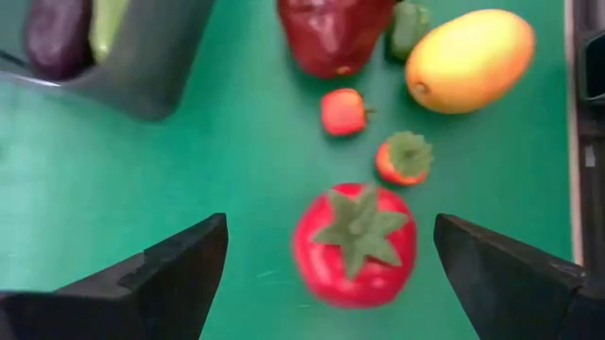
**Question:** Estimate where the eggplant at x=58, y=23 is relative to the camera in 3D, returning x, y, z in cm with axes x forward, y left, z up.
**Answer:** (19.5, 15.9, 9.7)

